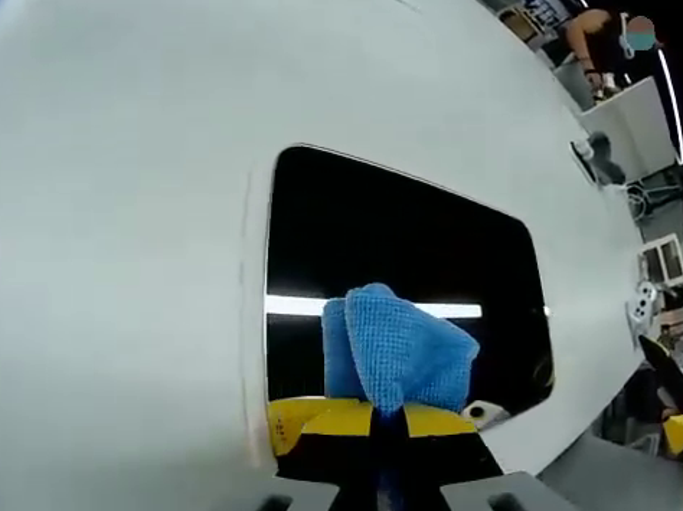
> what depth is the nubby blue cleaning cloth at column 392, row 351 at
Tell me briefly.
Close to 0.115 m.
> How far away from the viewer does the spot at column 267, row 205 sit? Tell me briefly.
Depth: 0.145 m.
> how far past the spot at column 417, row 130 is the spot at column 518, row 82, depth-wise
Tell me briefly.
Close to 0.242 m.
> From the camera's viewpoint, is the spot at column 182, row 110 closer in than the spot at column 362, row 354?
Nope.
> how far is the spot at column 267, row 205 from the spot at column 518, row 82 in real life
Tell me briefly.
Close to 0.588 m.
> distance from camera to the spot at column 136, row 161? Tell me briefly.
Roughly 0.120 m.
